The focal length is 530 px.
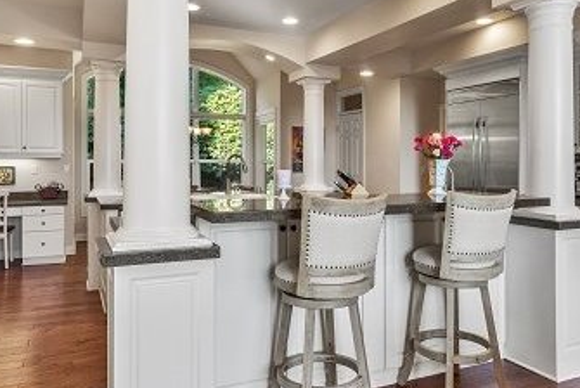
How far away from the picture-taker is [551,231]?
3043mm

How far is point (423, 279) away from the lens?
2754 mm

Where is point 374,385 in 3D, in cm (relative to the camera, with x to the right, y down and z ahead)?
(46, 104, 291)

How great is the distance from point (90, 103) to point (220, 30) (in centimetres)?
378

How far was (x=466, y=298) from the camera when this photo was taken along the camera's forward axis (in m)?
3.20

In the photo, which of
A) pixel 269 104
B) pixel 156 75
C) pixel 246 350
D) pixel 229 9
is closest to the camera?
pixel 156 75

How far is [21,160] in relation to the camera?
24.0 feet

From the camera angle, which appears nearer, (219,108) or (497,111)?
(497,111)

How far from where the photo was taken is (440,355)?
2.68 meters

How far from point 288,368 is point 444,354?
30.7 inches

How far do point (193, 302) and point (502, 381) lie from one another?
168 cm

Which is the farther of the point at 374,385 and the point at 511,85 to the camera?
the point at 511,85

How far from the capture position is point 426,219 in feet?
10.1

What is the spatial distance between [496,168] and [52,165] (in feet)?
19.0

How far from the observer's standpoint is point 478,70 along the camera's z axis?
5687 mm

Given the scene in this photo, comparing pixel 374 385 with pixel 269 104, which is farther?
pixel 269 104

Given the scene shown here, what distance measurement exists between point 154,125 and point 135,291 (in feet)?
2.10

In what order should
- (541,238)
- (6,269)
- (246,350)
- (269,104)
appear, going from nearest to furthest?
(246,350)
(541,238)
(6,269)
(269,104)

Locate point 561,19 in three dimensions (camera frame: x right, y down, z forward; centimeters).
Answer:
(166, -106, 319)

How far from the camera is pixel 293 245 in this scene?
2.73 m

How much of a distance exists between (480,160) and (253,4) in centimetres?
286

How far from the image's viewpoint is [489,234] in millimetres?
2638

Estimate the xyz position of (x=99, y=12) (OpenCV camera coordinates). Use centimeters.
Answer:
(-146, -139, 410)
